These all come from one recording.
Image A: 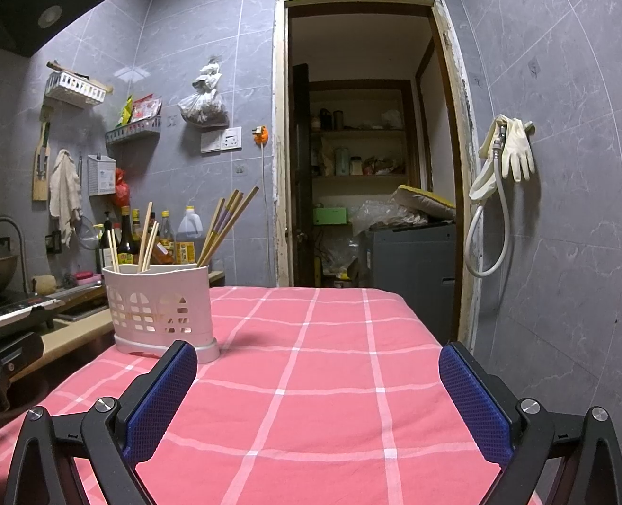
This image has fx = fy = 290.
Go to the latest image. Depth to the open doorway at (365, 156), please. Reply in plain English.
I'd say 88 in.
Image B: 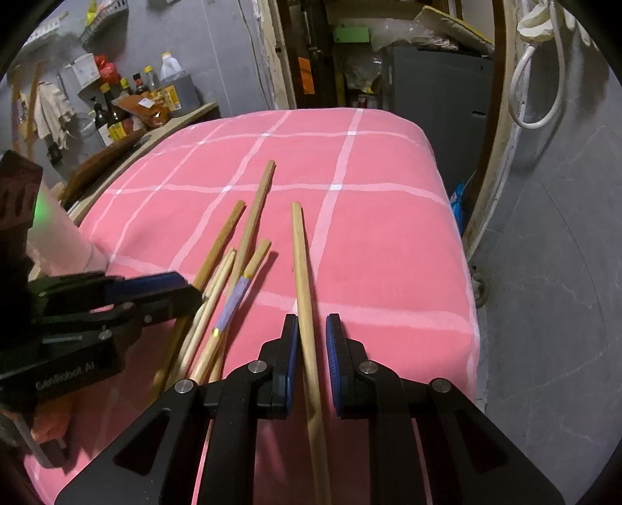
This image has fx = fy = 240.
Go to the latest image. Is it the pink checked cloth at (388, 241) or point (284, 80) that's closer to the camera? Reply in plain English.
That would be the pink checked cloth at (388, 241).
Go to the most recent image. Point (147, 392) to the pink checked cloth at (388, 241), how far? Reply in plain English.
Looks like 7 in.
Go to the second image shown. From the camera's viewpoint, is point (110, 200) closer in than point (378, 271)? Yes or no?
no
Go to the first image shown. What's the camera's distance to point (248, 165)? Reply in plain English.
Maybe 40 in.
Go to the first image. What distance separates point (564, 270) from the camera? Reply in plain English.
Point (564, 270) sits about 22 in away.
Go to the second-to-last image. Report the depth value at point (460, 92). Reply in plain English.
Maybe 36 in.
